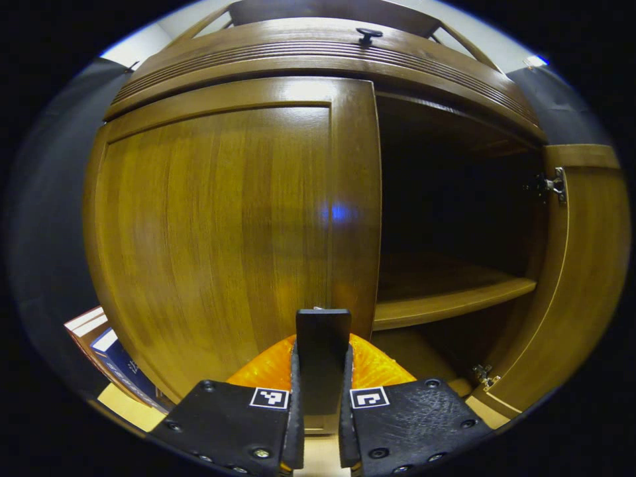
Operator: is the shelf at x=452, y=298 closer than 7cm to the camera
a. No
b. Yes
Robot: a. No
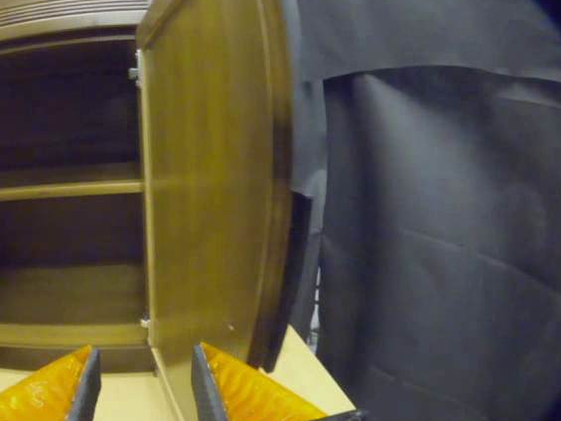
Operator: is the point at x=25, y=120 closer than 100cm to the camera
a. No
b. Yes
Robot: b. Yes
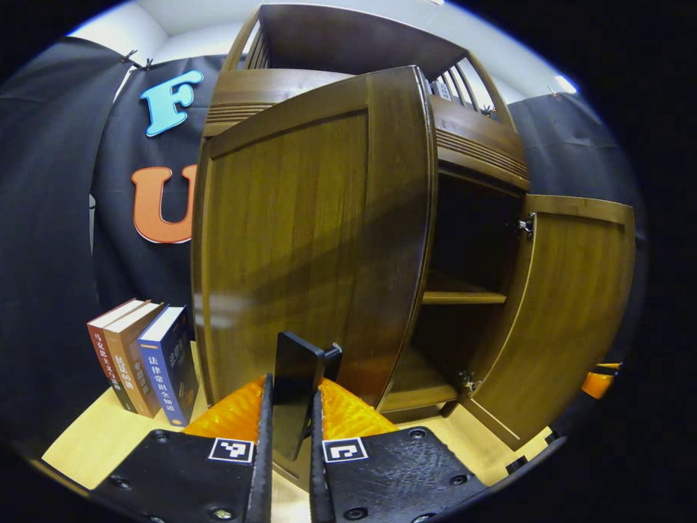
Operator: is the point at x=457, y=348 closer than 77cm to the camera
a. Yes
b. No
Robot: a. Yes
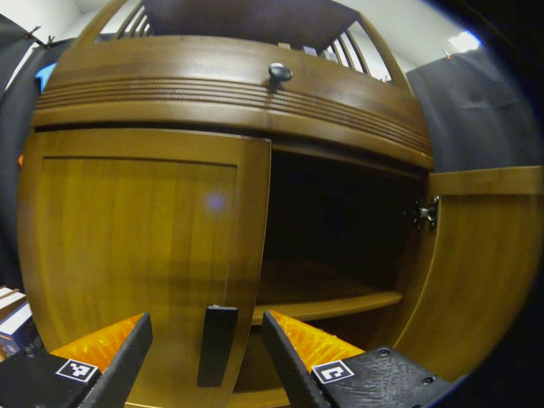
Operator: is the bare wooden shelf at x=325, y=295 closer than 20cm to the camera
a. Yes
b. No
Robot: b. No
